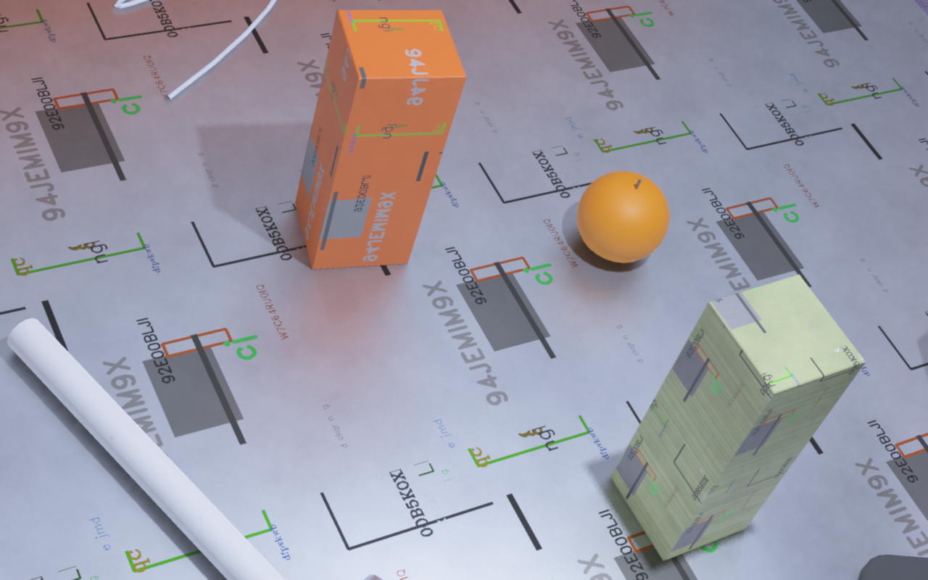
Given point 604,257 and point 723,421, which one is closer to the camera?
point 723,421

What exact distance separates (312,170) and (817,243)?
435 mm

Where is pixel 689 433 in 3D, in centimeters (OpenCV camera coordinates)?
(14.3, 9.1, 97.2)

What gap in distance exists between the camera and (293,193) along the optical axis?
1169mm

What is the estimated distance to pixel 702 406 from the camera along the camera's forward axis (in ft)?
3.126

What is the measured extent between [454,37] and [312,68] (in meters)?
0.139

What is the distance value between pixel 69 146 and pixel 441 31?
0.311m

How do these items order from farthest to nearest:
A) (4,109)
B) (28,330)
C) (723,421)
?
1. (4,109)
2. (28,330)
3. (723,421)

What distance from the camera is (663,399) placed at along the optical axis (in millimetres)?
990

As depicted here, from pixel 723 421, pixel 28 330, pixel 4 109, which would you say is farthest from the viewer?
pixel 4 109

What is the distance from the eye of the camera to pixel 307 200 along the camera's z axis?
1128 millimetres

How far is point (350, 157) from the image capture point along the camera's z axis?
1.040 meters

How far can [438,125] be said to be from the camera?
1.037 meters

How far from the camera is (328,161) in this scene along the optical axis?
41.86 inches

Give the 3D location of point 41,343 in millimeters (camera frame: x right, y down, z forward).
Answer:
(-276, 35, 1001)

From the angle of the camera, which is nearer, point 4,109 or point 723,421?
point 723,421

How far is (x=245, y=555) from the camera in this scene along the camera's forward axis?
0.938 metres

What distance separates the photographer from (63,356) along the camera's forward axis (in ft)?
3.279

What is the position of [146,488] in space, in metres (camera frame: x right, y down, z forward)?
(-0.200, 0.125, 0.964)

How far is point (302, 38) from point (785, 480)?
0.534 meters

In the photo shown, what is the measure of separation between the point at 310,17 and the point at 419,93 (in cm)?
32.7

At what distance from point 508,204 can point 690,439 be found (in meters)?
0.311
